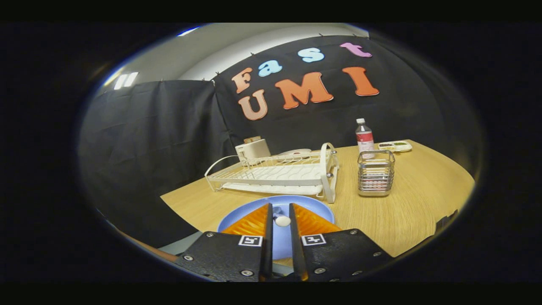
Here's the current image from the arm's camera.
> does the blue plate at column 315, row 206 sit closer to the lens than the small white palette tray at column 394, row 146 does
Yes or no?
yes
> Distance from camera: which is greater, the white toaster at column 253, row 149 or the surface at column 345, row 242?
For the white toaster at column 253, row 149 versus the surface at column 345, row 242, the deeper object is the white toaster at column 253, row 149.
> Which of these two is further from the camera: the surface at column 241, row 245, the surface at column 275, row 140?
Of the two, the surface at column 241, row 245 and the surface at column 275, row 140, the farther is the surface at column 275, row 140.
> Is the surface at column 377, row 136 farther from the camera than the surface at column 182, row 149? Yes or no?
no
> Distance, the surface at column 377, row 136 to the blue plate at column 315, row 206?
The vector from the surface at column 377, row 136 to the blue plate at column 315, row 206 has a length of 718 mm.
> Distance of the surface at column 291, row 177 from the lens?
Relative to the camera, the surface at column 291, row 177 sits at a depth of 431 mm.
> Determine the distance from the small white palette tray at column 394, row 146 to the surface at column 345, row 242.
Measured in 3D, the distance from the small white palette tray at column 394, row 146 to the surface at column 345, row 242 is 595 mm.
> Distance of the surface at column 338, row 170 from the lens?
In this image, the depth of the surface at column 338, row 170 is roughly 400 mm.
